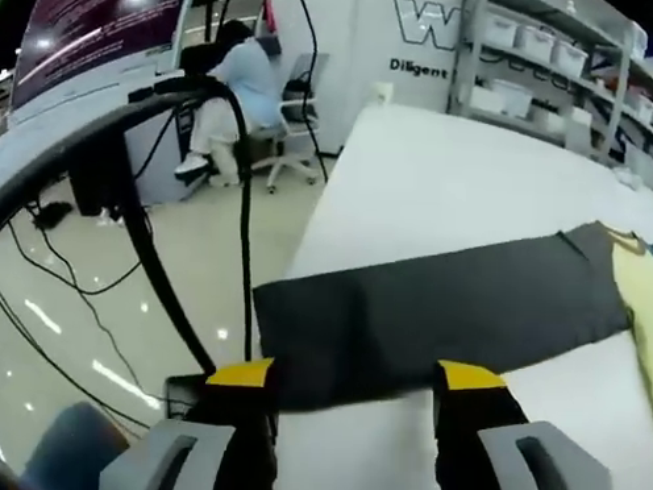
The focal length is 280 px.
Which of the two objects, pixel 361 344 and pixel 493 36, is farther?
pixel 493 36

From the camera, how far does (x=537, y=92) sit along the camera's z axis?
71.88 inches

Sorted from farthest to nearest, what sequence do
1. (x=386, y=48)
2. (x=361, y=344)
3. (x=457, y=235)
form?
(x=386, y=48) → (x=457, y=235) → (x=361, y=344)

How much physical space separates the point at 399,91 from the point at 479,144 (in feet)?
6.632

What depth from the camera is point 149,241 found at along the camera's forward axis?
14.70 inches

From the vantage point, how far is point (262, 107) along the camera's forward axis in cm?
160.6

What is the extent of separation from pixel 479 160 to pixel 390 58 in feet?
7.157

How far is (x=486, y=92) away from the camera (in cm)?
158.1

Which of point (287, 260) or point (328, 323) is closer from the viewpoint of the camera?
point (328, 323)

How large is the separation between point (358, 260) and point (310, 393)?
115 millimetres

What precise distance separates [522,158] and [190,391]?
109.0 centimetres

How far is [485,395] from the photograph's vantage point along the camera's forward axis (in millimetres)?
72

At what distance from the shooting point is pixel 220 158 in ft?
5.927

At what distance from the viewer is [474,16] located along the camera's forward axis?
1.408 meters

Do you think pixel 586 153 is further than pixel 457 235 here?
Yes

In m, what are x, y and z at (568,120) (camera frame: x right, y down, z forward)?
(1.865, -0.986, 1.411)

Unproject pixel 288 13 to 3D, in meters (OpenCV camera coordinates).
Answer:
(-0.377, -1.886, 1.710)

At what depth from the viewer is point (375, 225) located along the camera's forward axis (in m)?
0.256

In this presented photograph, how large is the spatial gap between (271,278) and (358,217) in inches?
41.94

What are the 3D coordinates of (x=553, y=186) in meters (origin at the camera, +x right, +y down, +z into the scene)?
(0.425, -0.110, 0.391)

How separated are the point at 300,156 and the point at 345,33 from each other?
1.107 meters

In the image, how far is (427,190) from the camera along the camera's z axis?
0.323 m

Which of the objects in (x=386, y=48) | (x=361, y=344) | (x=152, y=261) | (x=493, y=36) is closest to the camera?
(x=361, y=344)
